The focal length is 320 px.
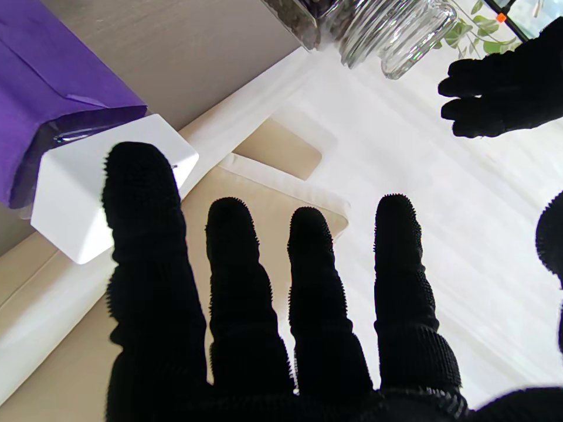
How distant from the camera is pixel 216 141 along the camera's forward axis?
1.537 ft

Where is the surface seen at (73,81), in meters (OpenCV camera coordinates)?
(-0.090, -0.057, 0.148)

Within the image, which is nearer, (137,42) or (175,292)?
(175,292)

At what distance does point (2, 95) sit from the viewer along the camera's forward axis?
0.13 metres

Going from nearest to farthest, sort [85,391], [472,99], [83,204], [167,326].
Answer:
[167,326], [83,204], [472,99], [85,391]

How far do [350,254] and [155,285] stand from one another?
0.43m

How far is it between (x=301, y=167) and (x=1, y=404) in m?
0.47

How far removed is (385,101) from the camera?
610 mm

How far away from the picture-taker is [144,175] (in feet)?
0.26

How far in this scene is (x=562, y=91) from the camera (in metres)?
0.21

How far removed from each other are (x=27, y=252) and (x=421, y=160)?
62.3 centimetres

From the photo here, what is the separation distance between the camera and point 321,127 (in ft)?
1.81

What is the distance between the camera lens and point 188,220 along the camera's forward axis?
437 millimetres

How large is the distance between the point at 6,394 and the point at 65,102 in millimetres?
416

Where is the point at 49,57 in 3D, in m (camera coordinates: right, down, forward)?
(-0.100, -0.067, 0.147)

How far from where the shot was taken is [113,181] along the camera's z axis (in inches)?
3.10

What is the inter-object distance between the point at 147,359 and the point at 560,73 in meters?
0.30

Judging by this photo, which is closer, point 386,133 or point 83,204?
point 83,204

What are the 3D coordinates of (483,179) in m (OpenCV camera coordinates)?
(0.419, -0.065, 0.627)

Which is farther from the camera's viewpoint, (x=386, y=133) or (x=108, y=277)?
(x=386, y=133)

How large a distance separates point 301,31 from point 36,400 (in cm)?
48.5

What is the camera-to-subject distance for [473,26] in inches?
29.13

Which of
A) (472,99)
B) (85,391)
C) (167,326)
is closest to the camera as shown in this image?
(167,326)
